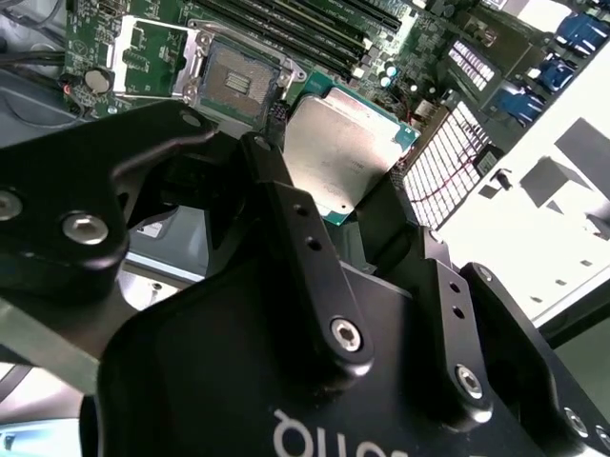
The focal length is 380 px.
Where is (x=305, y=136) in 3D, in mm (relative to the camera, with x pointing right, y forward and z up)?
(1, 145, 35)

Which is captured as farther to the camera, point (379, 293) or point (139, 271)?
point (139, 271)

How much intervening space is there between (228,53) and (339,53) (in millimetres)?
91

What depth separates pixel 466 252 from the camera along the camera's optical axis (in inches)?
17.95

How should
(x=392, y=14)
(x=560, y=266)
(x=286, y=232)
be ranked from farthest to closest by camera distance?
(x=560, y=266), (x=392, y=14), (x=286, y=232)

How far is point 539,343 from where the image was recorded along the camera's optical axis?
102 millimetres

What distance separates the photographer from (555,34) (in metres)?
0.194

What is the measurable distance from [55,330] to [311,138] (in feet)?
0.355

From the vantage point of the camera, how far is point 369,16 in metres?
0.288

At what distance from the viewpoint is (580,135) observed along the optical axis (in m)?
0.331

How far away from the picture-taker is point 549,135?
7.37 inches

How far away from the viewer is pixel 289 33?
0.979 ft

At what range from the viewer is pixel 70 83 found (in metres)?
0.327

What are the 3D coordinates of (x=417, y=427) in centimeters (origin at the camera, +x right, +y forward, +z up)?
(2.1, 6.9, -3.7)

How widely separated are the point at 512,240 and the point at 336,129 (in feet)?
1.255

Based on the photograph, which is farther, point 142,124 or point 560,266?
point 560,266

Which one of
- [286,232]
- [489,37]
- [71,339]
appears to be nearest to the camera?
[71,339]

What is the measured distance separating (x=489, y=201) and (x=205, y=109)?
25.0cm

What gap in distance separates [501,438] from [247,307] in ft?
0.192

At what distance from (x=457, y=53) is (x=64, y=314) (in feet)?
0.981

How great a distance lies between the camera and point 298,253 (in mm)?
78

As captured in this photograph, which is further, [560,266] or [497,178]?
[560,266]

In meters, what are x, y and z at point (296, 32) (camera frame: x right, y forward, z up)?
(-0.005, 0.297, 0.154)
